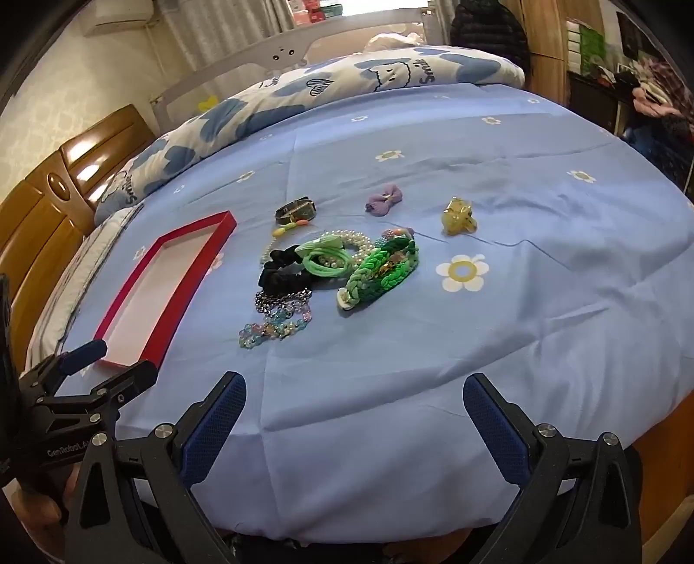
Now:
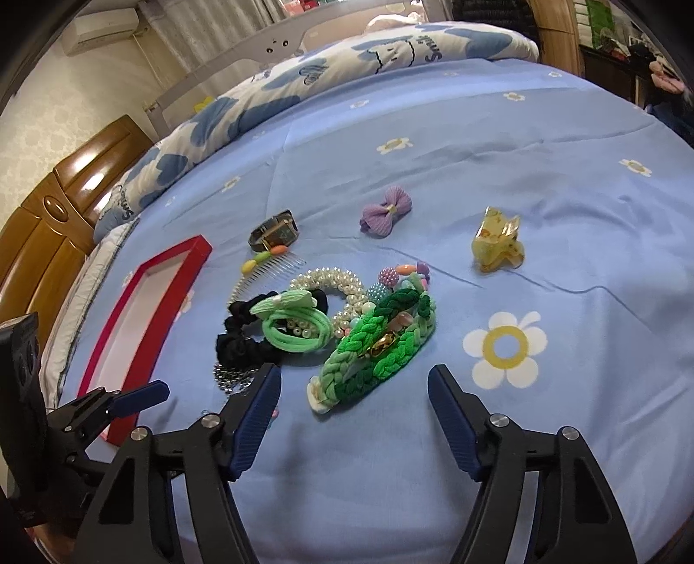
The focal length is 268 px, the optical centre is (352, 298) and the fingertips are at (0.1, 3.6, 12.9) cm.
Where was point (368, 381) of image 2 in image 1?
[377, 290]
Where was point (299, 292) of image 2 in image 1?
[333, 236]
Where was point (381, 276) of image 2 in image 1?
[383, 233]
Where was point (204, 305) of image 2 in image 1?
[236, 262]
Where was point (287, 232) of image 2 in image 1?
[308, 211]
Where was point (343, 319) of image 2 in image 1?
[358, 258]
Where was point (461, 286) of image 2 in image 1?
[434, 242]
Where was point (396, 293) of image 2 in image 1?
[394, 239]
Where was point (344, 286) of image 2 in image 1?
[357, 240]
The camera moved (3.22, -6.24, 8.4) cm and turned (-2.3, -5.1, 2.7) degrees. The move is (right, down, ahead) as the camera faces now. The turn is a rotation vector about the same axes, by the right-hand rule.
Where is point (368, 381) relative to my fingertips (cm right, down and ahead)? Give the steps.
Match in image 1: (377, 290)
Lens distortion: small
With the camera's turn undone = (377, 290) rotated by (2.3, 5.1, -2.7) degrees = (401, 277)
Parallax in y = 277 - 381 = -104 px
Pixels from centre = 277 - 298 = -21 px
Depth = (focal length * move down - pixels from centre * move ahead) / parallax = (268 * (-6.24) - (-21) * 8.4) / (-104) = (-1672.32 - (-176.4)) / (-104) = -1495.92 / (-104) = 14.4 cm
Right of the camera ≈ 0.9 cm
Down from the camera ≈ 4.6 cm
From the fingertips = (right, down, depth) - fingertips = (0.9, 4.6, 14.4) - (0.1, 3.6, 12.9) = (0.8, 1.0, 1.5) cm
Is that point where the fingertips would close? maybe
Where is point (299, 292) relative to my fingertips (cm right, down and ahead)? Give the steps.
Match in image 1: (333, 236)
Lens distortion: small
With the camera's turn undone = (333, 236) rotated by (2.3, 5.1, -2.7) degrees = (354, 225)
Parallax in y = 225 - 292 = -67 px
Pixels from centre = 225 - 298 = -73 px
Depth = (focal length * move down - pixels from centre * move ahead) / parallax = (268 * (-6.24) - (-73) * 8.4) / (-67) = (-1672.32 - (-613.2)) / (-67) = -1059.12 / (-67) = 15.8 cm
Right of the camera = (x - centre x) * depth / focal length = (299 - 352) * 15.8 / 268 = -3.1 cm
Down from the camera = (y - centre y) * depth / focal length = (292 - 298) * 15.8 / 268 = -0.4 cm
From the fingertips = (right, down, depth) - fingertips = (-3.1, -0.4, 15.8) - (0.1, 3.6, 12.9) = (-3.2, -4.0, 2.9) cm
Is that point where the fingertips would close? no
